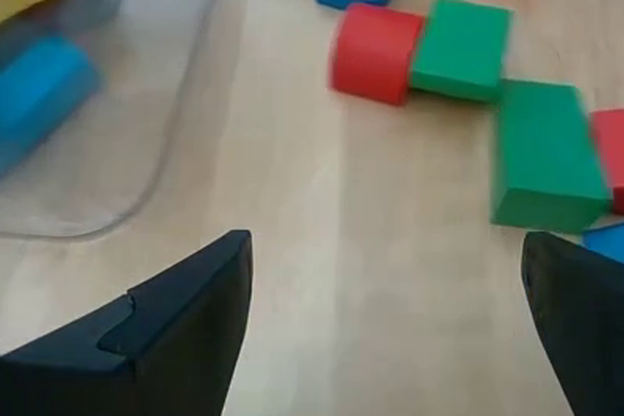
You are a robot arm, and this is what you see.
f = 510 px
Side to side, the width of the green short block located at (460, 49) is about 3 centimetres.
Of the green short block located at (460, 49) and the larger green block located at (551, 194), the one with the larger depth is the green short block.
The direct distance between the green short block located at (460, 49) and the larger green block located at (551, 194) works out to 6 centimetres.
